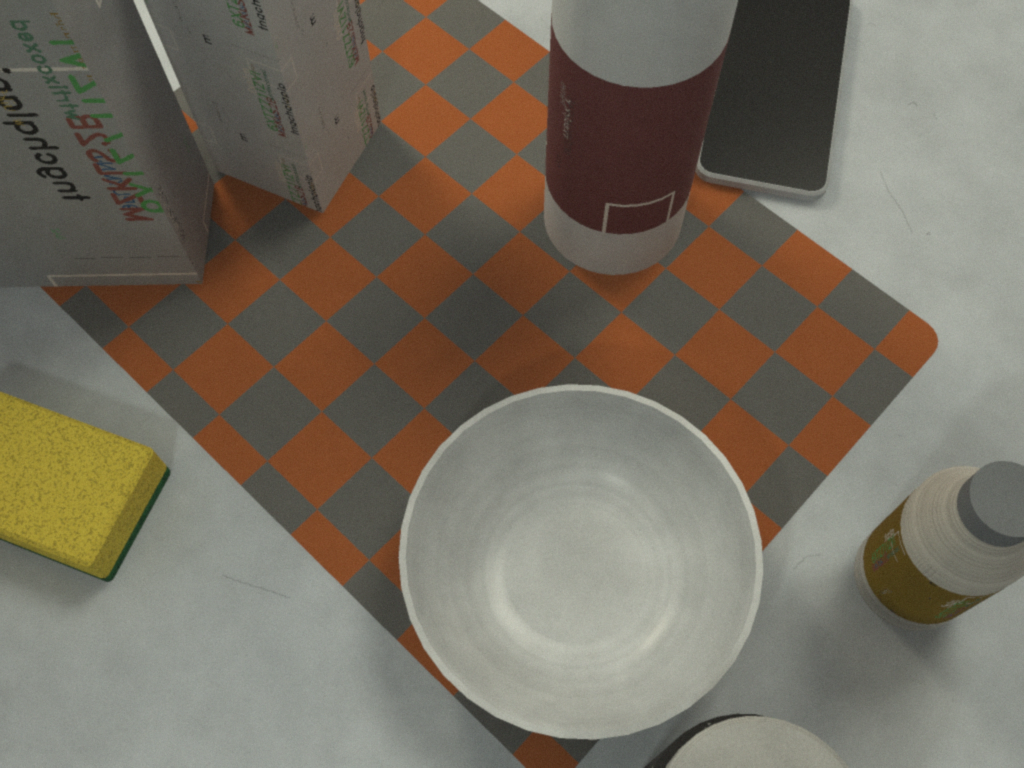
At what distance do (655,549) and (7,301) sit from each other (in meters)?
0.363

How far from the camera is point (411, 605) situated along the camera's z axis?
456 mm

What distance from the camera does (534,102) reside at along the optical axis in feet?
2.042

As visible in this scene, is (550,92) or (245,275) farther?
(245,275)

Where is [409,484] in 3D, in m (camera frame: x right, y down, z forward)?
(-0.050, 0.049, 0.525)

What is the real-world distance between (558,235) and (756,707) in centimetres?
25.5

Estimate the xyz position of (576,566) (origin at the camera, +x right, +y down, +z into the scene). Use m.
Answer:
(0.030, 0.086, 0.503)

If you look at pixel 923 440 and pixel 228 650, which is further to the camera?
pixel 923 440

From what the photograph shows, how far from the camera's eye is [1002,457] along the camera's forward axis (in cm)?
52.9

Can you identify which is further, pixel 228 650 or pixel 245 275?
pixel 245 275

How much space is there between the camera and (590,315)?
56.3 cm

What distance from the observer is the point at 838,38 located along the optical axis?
0.631 metres

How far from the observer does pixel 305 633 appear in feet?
1.624

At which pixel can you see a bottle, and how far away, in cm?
(945, 546), 41.9 cm

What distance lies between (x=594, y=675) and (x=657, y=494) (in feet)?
0.295

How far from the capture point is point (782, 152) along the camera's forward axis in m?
0.597

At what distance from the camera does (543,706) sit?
45.6cm

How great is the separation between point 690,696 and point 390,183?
0.321 metres
